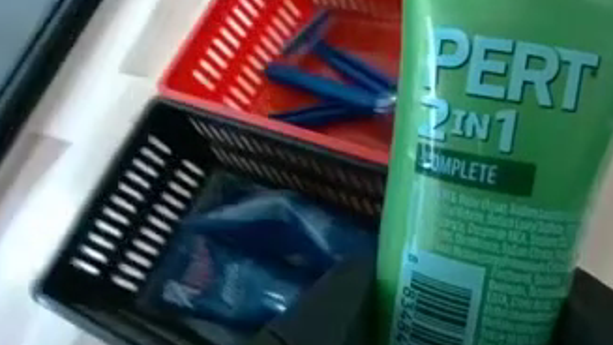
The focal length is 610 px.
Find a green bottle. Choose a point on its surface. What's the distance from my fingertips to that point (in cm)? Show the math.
Where the fingertips would meet: pixel (449, 278), depth ≈ 11.0 cm
Green bottle: pixel (531, 25), depth ≈ 7.5 cm
Ahead = object depth - fingertip depth = 7.5 - 11.0 = -3.5 cm
Right of the fingertips ≈ 0.7 cm
Down from the fingertips ≈ -3.7 cm
Straight-line distance = √(ahead² + right² + down²) = √((-3.5)² + 0.7² + (-3.7)²) = 5.1 cm
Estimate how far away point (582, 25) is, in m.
0.076
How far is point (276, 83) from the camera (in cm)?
34.8
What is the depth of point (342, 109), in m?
0.316
